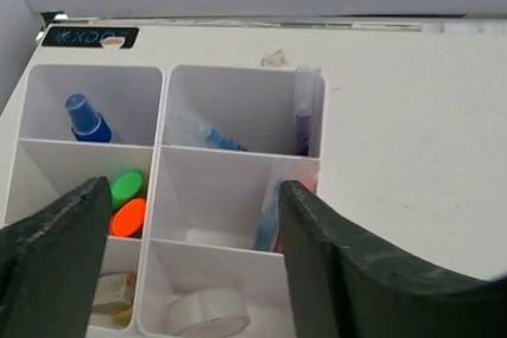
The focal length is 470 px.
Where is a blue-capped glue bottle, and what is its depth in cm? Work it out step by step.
Pixel: (90, 127)
Edge pixels: (68, 97), (98, 141)
Size in pixels = √((98 - 68)² + (141 - 97)²) = 53 px
True size ≈ 3.5 cm
Depth = focal length × true size / size in pixels = 470 × 3.5 / 53 = 31.0 cm
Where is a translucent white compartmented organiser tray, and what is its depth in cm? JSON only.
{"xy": [207, 192], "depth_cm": 30.9}
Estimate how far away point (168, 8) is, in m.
0.55
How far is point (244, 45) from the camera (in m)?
0.48
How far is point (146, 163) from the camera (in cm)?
29.1
